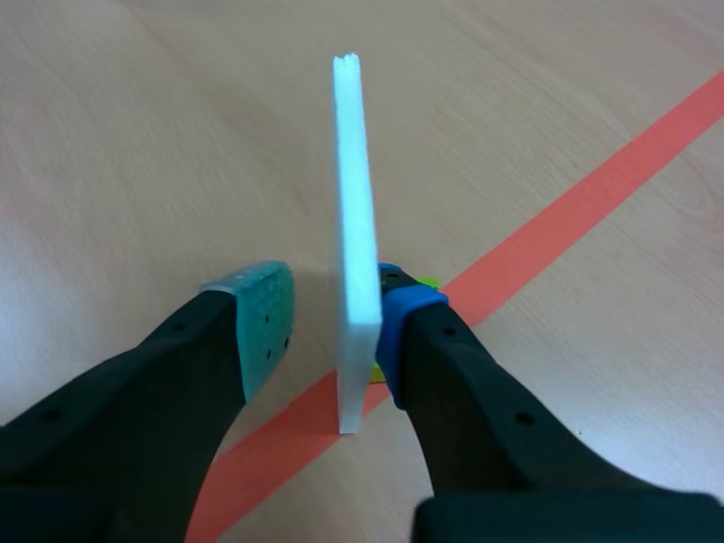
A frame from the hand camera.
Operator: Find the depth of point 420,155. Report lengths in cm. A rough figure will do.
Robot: About 22 cm.
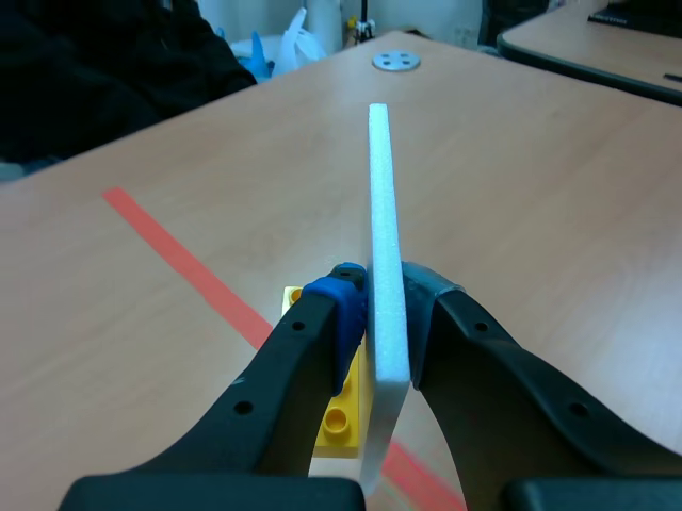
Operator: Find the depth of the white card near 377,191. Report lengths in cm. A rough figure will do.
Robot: About 12 cm.
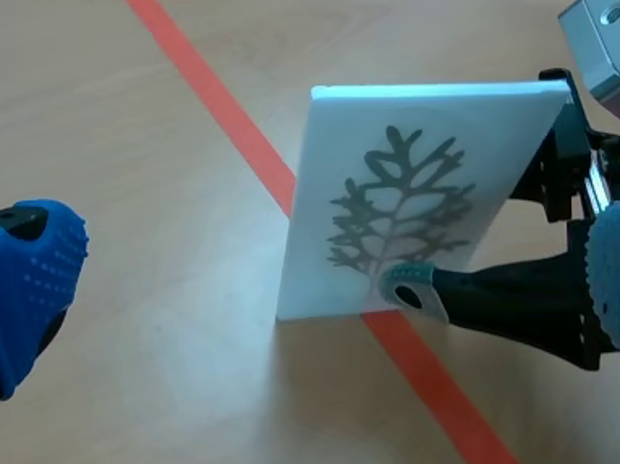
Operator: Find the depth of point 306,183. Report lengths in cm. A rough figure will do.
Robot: About 23 cm.
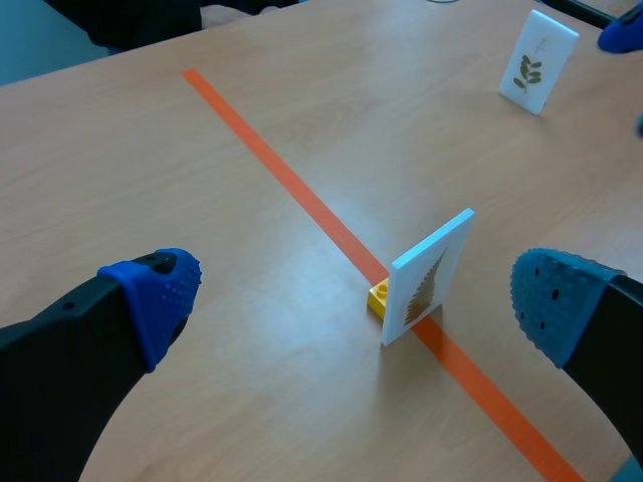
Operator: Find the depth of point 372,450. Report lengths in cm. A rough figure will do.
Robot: About 25 cm.
